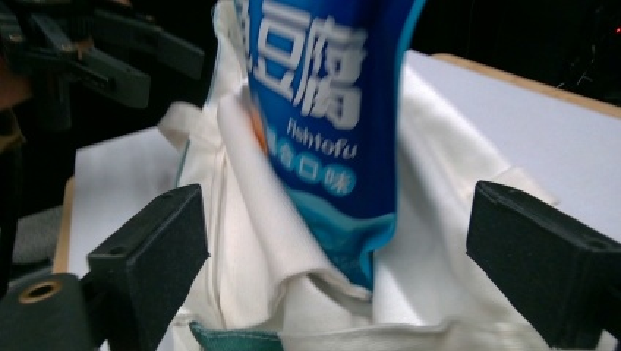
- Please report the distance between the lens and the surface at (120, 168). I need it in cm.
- About 33.5 cm
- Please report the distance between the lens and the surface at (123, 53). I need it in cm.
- About 26.0 cm
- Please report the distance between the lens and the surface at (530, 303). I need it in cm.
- About 7.0 cm
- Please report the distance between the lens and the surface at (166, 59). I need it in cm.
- About 26.5 cm
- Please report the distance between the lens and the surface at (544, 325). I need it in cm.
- About 6.7 cm
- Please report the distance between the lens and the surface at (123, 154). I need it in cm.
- About 35.5 cm
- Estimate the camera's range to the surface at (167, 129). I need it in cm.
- About 26.7 cm
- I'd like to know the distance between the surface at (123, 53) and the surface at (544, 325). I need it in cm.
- About 31.0 cm
